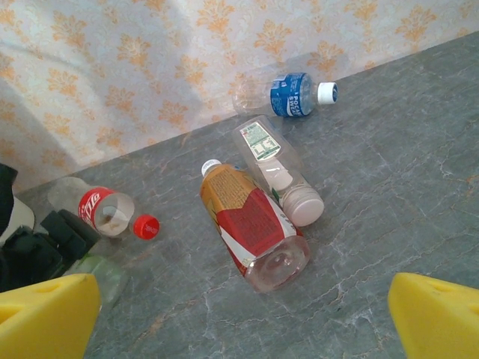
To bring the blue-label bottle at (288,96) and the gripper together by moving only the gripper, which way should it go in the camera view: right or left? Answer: Right.
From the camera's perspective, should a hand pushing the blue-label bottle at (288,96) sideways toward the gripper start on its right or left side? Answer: Right.
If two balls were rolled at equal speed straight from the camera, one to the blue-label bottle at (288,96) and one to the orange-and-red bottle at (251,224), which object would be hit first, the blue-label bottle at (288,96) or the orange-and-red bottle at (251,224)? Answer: The orange-and-red bottle.
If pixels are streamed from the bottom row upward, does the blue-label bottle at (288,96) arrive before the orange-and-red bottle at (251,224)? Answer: No.
